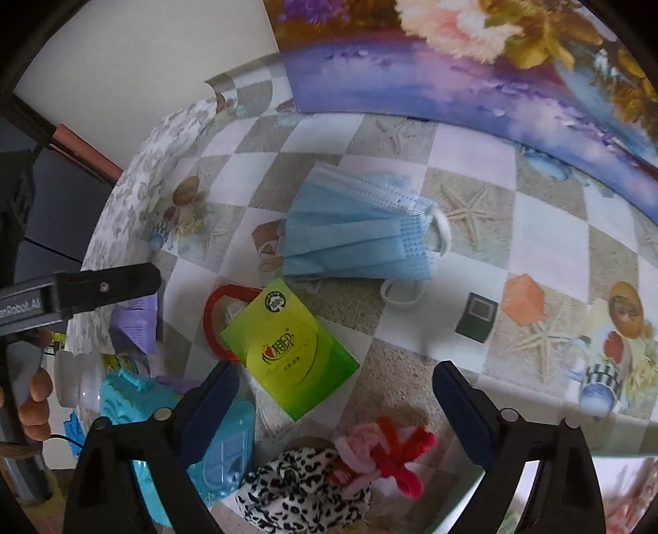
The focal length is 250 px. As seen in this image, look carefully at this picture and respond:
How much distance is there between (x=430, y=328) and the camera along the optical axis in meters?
0.133

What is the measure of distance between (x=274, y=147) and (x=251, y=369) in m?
0.199

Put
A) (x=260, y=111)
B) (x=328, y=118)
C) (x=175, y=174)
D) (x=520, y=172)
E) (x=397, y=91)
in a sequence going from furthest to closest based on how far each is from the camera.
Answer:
1. (x=175, y=174)
2. (x=260, y=111)
3. (x=328, y=118)
4. (x=397, y=91)
5. (x=520, y=172)

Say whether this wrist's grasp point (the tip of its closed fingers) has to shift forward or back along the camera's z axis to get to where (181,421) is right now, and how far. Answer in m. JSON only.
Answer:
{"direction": "back", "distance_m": 0.065}

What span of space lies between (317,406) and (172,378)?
0.466 feet

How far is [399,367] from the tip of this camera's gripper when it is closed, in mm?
37

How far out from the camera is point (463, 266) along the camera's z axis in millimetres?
134

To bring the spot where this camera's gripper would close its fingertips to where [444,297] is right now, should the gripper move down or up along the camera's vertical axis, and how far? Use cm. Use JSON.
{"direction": "up", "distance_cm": 3.2}

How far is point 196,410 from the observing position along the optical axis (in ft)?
0.231

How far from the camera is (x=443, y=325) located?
0.131 meters

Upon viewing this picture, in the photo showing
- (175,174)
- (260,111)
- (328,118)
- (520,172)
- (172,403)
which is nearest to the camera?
(172,403)

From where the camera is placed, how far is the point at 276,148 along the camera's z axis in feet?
0.685

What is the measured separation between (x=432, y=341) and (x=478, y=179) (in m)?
0.116

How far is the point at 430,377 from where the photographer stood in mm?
127

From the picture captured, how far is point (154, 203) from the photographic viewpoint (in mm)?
266

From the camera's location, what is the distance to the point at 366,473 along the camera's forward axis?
99 millimetres

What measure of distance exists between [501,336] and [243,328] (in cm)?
14.2

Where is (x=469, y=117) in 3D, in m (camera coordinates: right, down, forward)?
(0.107, -0.136, 0.143)

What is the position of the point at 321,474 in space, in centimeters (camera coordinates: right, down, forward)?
(-0.6, 9.9, 10.8)

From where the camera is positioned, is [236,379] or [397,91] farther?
[397,91]

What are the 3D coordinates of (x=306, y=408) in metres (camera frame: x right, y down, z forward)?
(-0.014, 0.062, 0.120)

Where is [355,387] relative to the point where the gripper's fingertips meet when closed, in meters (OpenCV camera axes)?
(0.011, 0.021, 0.009)

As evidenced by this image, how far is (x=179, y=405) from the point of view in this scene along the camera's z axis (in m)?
0.071

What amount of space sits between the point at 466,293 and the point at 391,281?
0.147 ft

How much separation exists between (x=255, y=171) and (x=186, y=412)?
0.207 m

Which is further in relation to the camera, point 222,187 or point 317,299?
point 222,187
